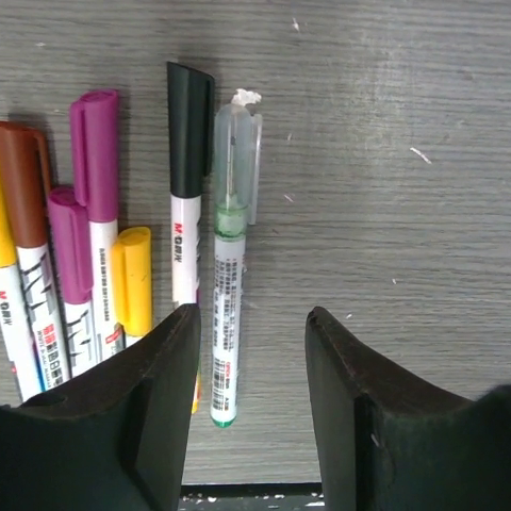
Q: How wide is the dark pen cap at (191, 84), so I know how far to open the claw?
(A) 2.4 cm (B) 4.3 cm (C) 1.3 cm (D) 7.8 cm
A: (C)
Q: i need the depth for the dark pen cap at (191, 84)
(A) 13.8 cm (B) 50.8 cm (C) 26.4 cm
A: (A)
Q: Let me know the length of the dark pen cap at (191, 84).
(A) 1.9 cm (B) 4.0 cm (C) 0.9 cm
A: (B)
